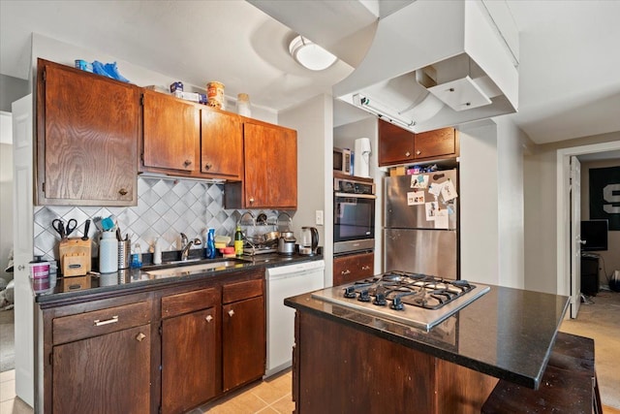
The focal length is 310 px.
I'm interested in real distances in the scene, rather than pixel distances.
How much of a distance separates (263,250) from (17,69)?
2253 mm

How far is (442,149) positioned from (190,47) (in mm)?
2290

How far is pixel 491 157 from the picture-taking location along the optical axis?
2.64 metres

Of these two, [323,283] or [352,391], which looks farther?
[323,283]

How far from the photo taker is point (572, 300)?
3.76 metres

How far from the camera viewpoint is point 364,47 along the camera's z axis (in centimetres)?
136

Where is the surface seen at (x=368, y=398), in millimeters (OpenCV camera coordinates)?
(215, 703, 1146)

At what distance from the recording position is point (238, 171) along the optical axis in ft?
8.25

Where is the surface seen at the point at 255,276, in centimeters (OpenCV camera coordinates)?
(-40, 51, 227)

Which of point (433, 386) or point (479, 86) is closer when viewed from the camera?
point (433, 386)

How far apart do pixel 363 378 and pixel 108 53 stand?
2451 millimetres

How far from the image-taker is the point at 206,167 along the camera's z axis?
2318mm

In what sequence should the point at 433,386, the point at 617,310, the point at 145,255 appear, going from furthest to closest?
the point at 617,310 → the point at 145,255 → the point at 433,386

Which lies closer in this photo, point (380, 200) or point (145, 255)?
point (145, 255)

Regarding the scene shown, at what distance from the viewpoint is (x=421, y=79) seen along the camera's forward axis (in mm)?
1263

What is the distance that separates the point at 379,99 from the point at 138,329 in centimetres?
172

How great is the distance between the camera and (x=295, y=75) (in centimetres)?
236

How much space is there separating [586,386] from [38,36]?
3177mm

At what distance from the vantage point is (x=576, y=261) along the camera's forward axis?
13.2 feet

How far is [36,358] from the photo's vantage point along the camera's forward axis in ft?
6.14

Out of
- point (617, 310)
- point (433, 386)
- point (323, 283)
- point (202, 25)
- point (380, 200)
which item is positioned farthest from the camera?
point (617, 310)

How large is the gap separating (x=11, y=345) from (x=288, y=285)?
2.69m

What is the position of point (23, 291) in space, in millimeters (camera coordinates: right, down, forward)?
(-1771, 521, 1933)
